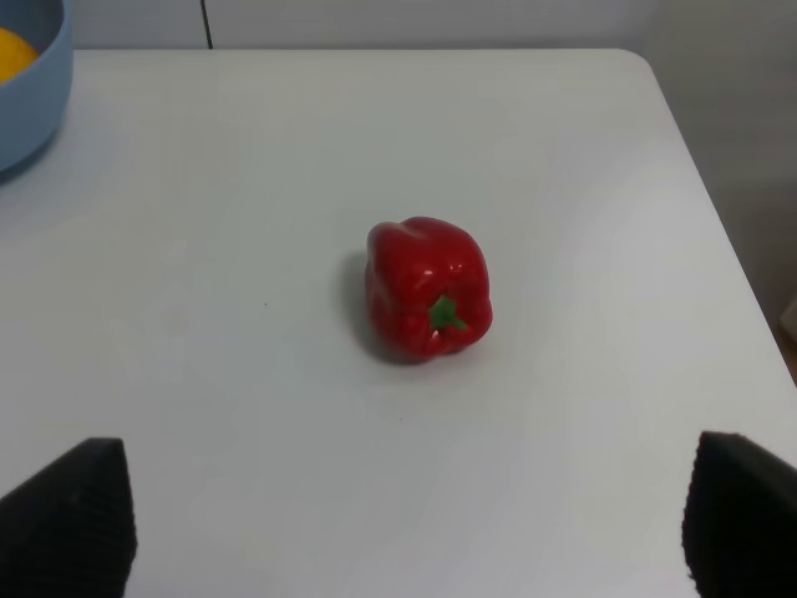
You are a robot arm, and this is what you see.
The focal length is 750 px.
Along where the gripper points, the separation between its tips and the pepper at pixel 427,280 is 29.7 centimetres.
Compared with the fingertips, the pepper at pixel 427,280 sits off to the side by 1.5 centimetres to the right.
